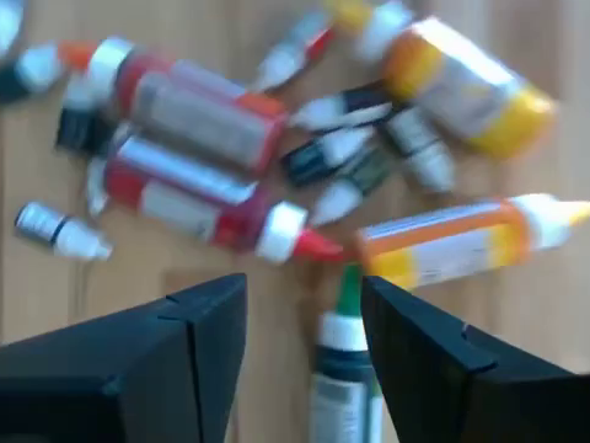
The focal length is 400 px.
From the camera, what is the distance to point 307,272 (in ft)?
0.711

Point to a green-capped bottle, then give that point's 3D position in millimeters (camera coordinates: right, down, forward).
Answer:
(343, 351), at (22, 61, 189)

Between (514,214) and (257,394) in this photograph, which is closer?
(514,214)

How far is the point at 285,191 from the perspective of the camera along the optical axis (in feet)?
0.708

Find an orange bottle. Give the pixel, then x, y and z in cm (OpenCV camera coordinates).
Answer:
(449,244), at (7.1, 1.1, 19.0)

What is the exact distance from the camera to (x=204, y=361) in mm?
66

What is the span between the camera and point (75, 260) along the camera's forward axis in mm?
211

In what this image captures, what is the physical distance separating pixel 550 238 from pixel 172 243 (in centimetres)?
18.5

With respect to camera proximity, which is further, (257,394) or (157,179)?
(257,394)

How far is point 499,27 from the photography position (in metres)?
0.220

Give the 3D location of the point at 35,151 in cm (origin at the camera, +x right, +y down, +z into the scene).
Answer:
(-14.2, -3.8, 21.0)

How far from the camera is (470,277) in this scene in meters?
0.220

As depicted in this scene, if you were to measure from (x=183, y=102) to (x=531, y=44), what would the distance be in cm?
18.7

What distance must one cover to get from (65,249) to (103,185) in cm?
3.8

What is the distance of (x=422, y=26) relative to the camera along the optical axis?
0.189 meters

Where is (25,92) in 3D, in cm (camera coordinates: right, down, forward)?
(-14.2, -6.8, 20.1)

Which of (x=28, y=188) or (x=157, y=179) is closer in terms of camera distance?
(x=157, y=179)

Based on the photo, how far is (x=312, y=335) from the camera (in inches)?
8.55

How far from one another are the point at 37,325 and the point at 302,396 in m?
0.151
